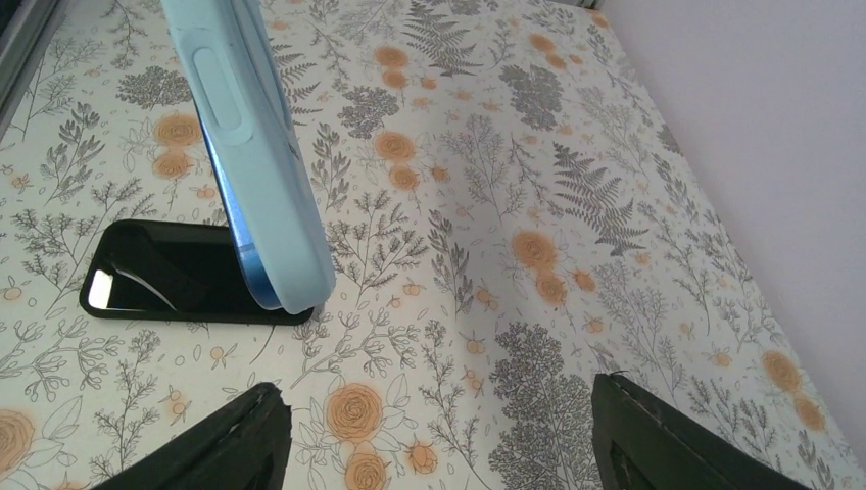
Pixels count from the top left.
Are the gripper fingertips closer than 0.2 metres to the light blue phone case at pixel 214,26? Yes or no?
Yes.
